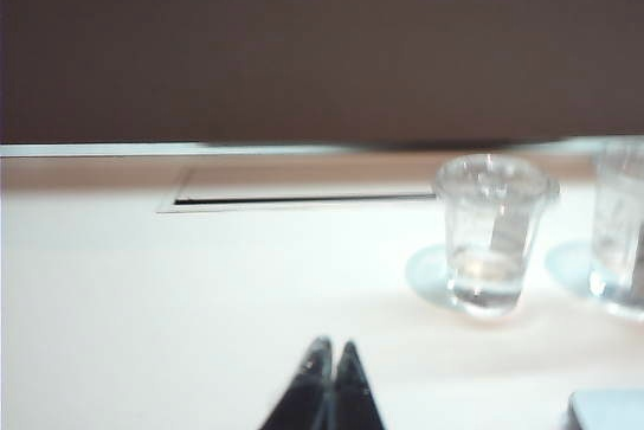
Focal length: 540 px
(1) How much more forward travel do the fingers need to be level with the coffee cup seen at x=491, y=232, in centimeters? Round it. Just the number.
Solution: 26
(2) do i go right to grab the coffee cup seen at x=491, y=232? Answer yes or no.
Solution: yes
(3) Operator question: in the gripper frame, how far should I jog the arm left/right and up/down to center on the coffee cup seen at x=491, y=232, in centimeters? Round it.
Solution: right 8, down 17
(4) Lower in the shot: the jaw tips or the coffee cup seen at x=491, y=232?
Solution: the jaw tips
